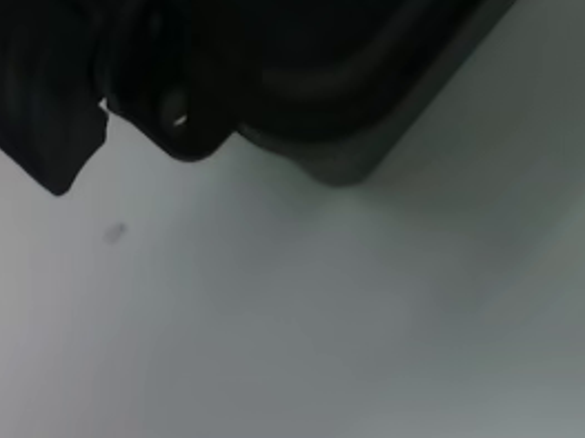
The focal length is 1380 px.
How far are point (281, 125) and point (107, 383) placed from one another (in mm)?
120

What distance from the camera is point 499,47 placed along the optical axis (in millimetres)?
323

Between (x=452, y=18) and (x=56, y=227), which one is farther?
(x=56, y=227)

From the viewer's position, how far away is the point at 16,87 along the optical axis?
0.229 metres

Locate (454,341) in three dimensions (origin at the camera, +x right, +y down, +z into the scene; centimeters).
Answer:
(3.7, 2.8, 32.1)

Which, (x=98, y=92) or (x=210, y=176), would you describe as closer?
(x=98, y=92)

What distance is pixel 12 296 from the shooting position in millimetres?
330

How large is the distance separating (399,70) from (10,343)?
14.4cm

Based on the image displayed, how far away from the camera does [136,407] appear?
325 mm

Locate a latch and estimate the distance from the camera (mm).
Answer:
(38, 70), 223 mm

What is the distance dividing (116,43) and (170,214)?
0.115 meters

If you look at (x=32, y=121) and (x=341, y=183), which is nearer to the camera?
(x=32, y=121)

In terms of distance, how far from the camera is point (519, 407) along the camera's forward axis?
31.9 cm

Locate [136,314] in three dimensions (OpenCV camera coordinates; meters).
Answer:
(-0.037, 0.022, 0.327)

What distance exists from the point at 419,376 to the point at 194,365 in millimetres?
52

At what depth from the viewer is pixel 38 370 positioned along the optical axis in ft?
1.074

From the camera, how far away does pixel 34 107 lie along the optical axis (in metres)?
0.229

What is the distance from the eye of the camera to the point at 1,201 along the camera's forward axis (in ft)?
1.090
